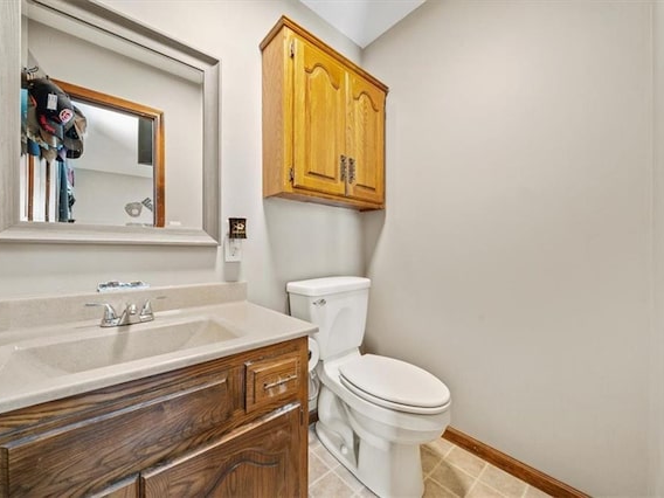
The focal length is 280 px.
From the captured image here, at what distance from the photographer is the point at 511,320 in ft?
4.04

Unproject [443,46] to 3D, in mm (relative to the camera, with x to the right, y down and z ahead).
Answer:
(556, -1022, 1420)

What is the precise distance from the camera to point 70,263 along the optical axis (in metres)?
0.83

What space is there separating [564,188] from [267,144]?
4.00 ft

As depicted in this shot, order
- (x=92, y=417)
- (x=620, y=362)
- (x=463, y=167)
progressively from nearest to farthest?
(x=92, y=417), (x=620, y=362), (x=463, y=167)

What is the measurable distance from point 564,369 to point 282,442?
3.59ft

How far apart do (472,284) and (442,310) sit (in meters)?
0.20

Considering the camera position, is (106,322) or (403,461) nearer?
(106,322)

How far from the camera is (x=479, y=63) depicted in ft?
4.28

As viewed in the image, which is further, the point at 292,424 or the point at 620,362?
the point at 620,362

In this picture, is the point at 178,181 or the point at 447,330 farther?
the point at 447,330

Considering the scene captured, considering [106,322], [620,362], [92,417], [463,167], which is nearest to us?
[92,417]

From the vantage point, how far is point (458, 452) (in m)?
1.34

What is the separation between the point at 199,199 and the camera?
3.61 ft

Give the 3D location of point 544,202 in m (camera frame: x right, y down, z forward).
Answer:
(0.85, -0.19, 1.15)

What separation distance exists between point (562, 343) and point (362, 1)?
6.48 feet

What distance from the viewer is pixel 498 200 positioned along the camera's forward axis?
49.8 inches

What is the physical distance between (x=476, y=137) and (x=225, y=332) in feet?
4.46

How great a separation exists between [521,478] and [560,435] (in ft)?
0.85

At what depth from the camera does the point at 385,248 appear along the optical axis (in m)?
1.68

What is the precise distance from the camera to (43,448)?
46cm

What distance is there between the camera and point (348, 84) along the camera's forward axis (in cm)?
140

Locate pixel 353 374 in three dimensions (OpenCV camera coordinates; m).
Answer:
(0.09, 0.54, 1.19)
